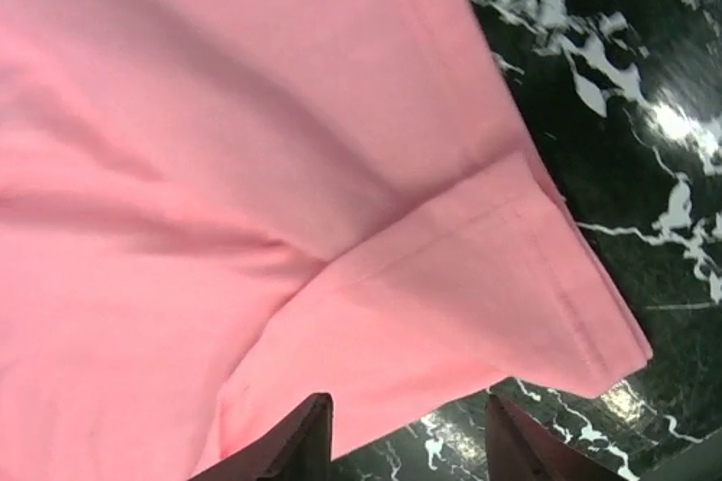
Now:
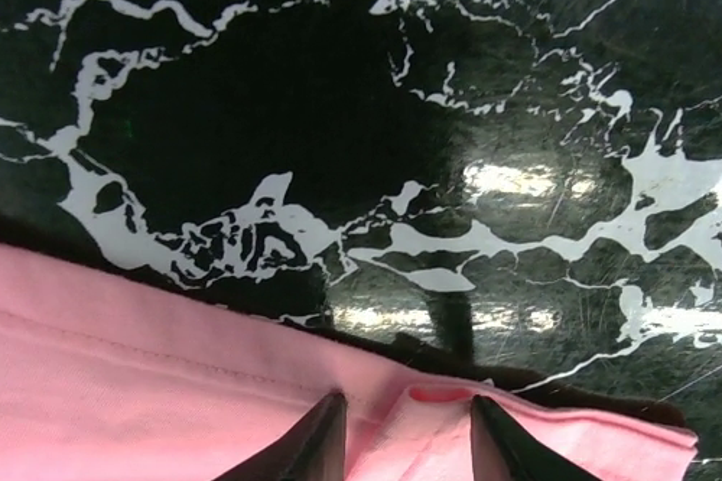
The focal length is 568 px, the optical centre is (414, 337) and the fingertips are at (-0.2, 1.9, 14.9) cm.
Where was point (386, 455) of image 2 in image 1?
[471, 192]
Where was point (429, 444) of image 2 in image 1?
[501, 205]
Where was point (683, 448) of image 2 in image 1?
[641, 348]
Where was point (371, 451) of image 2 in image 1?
[466, 178]
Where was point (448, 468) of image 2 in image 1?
[499, 238]
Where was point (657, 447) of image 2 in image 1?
[626, 331]
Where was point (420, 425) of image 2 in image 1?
[506, 184]
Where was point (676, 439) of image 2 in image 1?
[640, 338]
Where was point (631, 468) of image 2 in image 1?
[600, 336]
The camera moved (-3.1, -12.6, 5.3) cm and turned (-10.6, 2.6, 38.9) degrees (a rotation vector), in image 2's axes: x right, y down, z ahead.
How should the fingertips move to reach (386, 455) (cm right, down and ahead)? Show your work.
Same point in image 1: (471, 192)
Lens distortion: small
Corrected for the turn = (471, 192) rotated by (10.6, -2.6, -38.9) degrees = (303, 86)
Shift in y = 86 - 455 = -369 px
Pixels from centre = 86 - 337 = -251 px
Depth = (focal length · move down - pixels from centre · move ahead) / shift = (568 · (-12.6) - (-251) · 5.3) / (-369) = (-7156.8 - (-1330.3)) / (-369) = -5826.5 / (-369) = 15.8 cm
Right of the camera = (x - centre x) · depth / focal length = (386 - 414) · 15.8 / 568 = -0.8 cm
Down from the camera = (y - centre y) · depth / focal length = (455 - 337) · 15.8 / 568 = 3.3 cm
Offset = (right, down, depth) - fingertips = (-0.8, 3.3, 15.8) - (-0.2, 1.9, 14.9) = (-0.6, 1.4, 0.9) cm
Between the fingers? maybe
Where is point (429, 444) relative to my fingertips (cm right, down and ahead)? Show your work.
Same point in image 1: (501, 205)
Lens distortion: small
Corrected for the turn = (501, 205) rotated by (10.6, -2.6, -38.9) degrees = (337, 77)
Shift in y = 77 - 444 = -367 px
Pixels from centre = 77 - 337 = -260 px
Depth = (focal length · move down - pixels from centre · move ahead) / shift = (568 · (-12.6) - (-260) · 5.3) / (-367) = (-7156.8 - (-1378)) / (-367) = -5778.8 / (-367) = 15.7 cm
Right of the camera = (x - centre x) · depth / focal length = (429 - 414) · 15.7 / 568 = 0.4 cm
Down from the camera = (y - centre y) · depth / focal length = (444 - 337) · 15.7 / 568 = 3.0 cm
Offset = (right, down, depth) - fingertips = (0.4, 3.0, 15.7) - (-0.2, 1.9, 14.9) = (0.6, 1.1, 0.8) cm
Between the fingers? maybe
